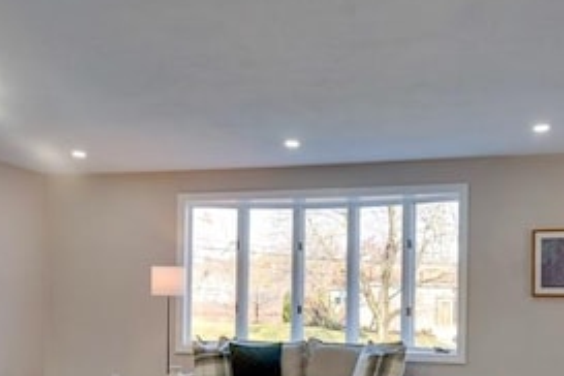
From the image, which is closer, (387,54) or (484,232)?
(387,54)

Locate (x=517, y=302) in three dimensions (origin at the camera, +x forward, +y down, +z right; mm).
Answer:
(4801, 945, 1943)

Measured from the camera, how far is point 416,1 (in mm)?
2570

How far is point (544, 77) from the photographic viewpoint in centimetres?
329

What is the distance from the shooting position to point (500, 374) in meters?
4.73

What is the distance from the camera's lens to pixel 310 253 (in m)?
5.60

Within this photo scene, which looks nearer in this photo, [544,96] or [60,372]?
[544,96]

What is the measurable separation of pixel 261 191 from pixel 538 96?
279cm

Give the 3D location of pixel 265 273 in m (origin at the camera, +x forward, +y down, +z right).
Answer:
(5.73, 0.82, -0.14)

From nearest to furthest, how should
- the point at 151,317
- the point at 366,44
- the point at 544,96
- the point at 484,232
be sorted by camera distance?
the point at 366,44 → the point at 544,96 → the point at 484,232 → the point at 151,317

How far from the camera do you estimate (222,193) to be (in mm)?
5844

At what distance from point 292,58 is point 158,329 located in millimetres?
3509

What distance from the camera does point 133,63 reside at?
3.39 metres

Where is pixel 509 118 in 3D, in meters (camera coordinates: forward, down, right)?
(4.04, -0.44, 1.51)

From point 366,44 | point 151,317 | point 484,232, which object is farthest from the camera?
point 151,317

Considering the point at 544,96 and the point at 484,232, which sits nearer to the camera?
the point at 544,96

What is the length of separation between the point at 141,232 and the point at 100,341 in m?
1.15

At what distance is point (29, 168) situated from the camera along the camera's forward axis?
6161 millimetres

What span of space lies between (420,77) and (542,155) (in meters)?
2.10

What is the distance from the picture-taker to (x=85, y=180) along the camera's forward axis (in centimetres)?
634

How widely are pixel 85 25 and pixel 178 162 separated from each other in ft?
8.98

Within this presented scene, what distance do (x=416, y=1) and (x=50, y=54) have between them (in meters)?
1.85

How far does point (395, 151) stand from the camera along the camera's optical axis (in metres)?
4.99
